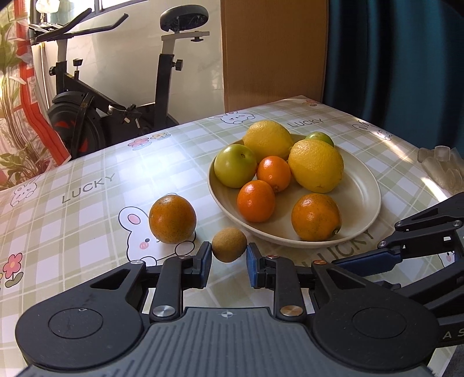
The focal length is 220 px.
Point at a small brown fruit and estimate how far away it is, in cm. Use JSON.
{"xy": [229, 245], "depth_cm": 14.2}
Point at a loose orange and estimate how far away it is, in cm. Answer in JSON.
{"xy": [172, 222], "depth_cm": 17.0}
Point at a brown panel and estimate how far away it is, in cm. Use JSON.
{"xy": [273, 52], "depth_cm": 50.3}
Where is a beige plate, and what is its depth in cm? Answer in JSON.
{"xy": [374, 203], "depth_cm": 18.6}
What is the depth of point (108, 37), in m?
0.84
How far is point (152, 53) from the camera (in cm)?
97.7
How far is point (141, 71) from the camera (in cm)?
104.3
